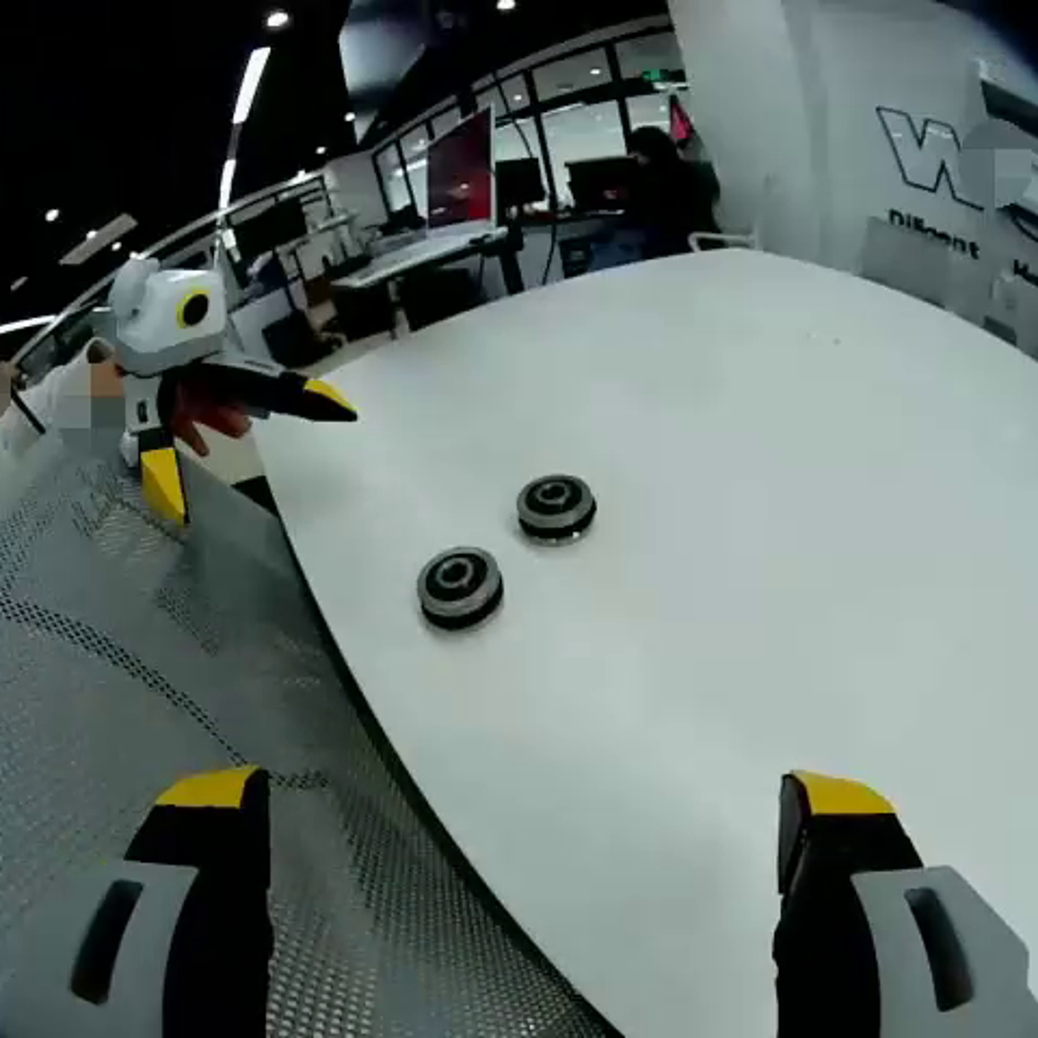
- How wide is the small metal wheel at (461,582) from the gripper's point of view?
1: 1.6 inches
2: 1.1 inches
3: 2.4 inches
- 1
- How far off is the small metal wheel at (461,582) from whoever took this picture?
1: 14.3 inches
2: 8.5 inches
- 2
